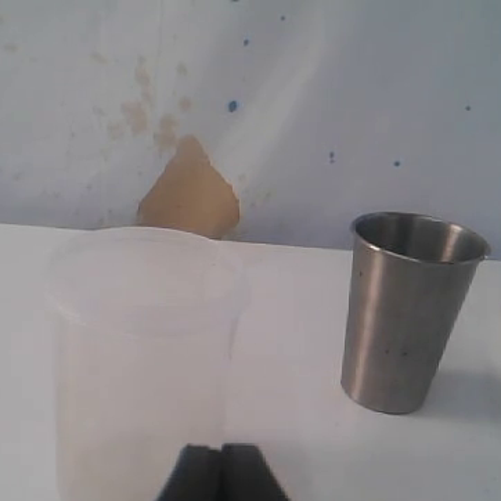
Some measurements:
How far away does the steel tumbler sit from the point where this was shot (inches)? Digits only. 16.7
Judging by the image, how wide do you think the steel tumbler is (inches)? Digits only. 2.7
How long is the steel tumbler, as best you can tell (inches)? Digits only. 5.5
